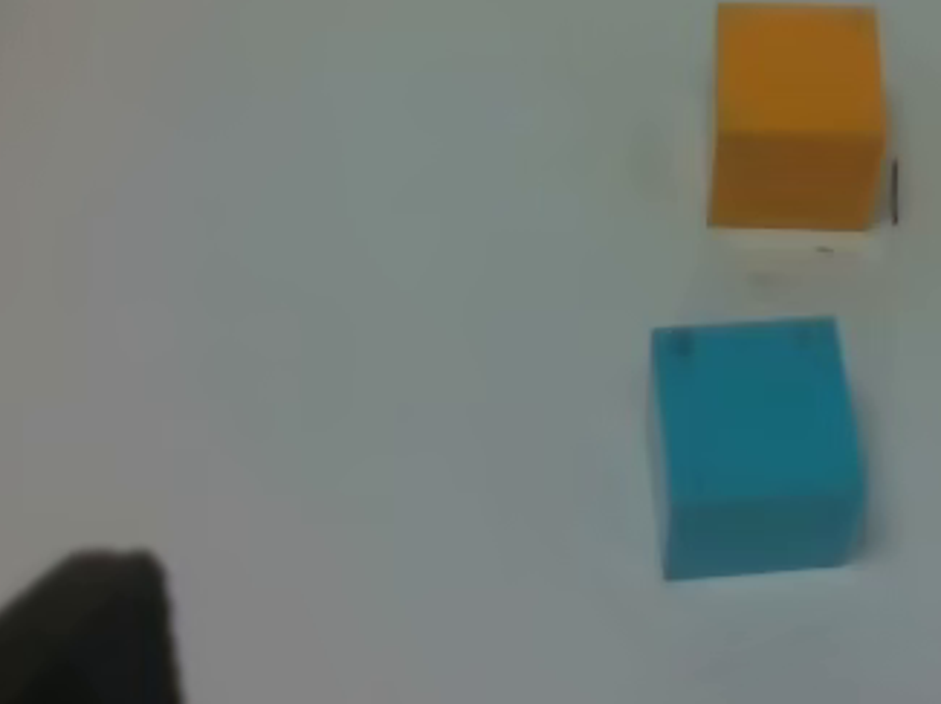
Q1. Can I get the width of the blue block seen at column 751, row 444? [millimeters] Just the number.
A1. 42

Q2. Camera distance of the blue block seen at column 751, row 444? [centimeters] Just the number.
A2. 35.8

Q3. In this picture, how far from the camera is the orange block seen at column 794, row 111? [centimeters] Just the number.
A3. 40.9

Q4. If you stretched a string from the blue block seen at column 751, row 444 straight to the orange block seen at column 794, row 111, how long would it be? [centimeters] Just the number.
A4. 8.8

